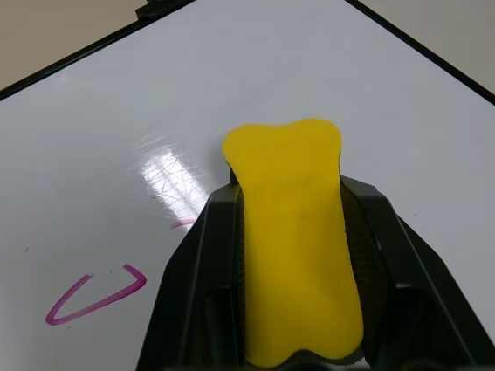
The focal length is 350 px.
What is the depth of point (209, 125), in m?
0.131
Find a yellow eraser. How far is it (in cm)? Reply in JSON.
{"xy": [301, 297], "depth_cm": 7.8}
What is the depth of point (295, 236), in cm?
8.6
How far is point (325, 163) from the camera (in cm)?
9.8
